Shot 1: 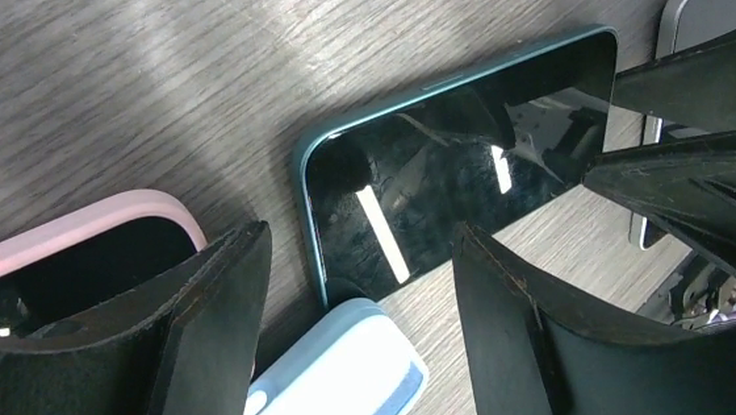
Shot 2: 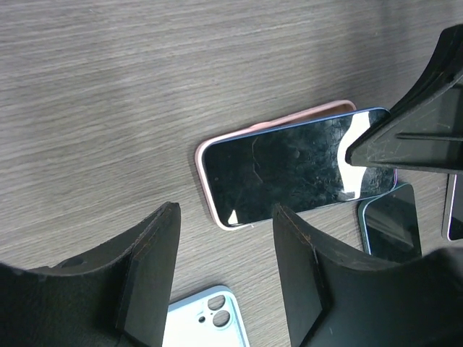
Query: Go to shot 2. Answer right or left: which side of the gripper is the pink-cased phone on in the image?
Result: Right
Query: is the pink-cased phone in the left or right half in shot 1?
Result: Left
